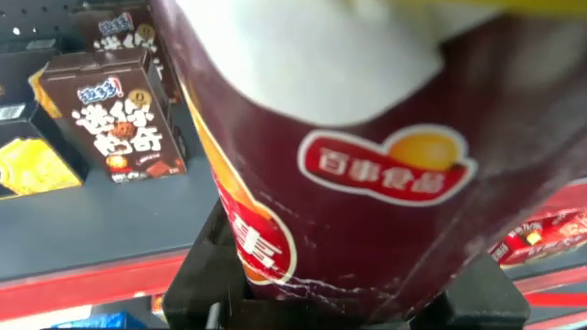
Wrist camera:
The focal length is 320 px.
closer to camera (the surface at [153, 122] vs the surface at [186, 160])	surface at [153, 122]
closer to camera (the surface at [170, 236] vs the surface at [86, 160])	surface at [170, 236]
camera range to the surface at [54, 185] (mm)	377
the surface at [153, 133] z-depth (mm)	340
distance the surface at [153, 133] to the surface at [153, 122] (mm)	16
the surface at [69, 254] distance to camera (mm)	332
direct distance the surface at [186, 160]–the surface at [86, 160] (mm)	122
